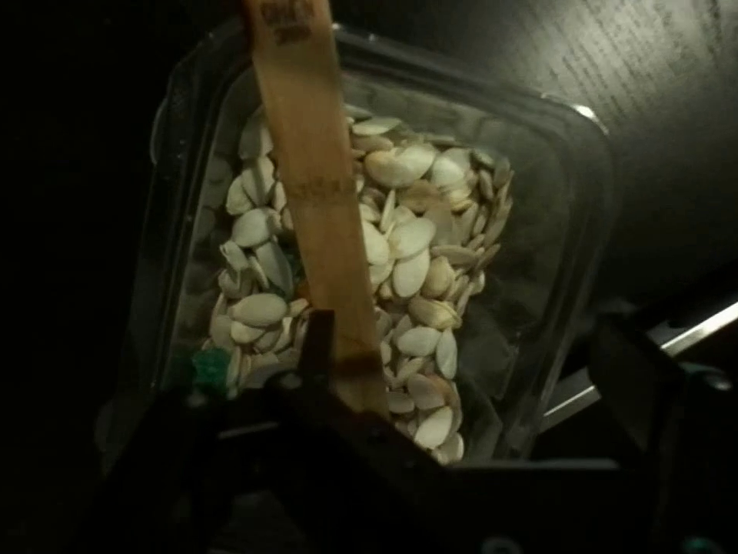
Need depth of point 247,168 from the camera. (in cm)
20 cm
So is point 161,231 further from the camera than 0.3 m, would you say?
nope
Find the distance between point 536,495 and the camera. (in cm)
9 cm
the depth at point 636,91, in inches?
9 in
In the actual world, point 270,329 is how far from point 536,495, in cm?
14 cm
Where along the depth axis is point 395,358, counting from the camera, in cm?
23 cm
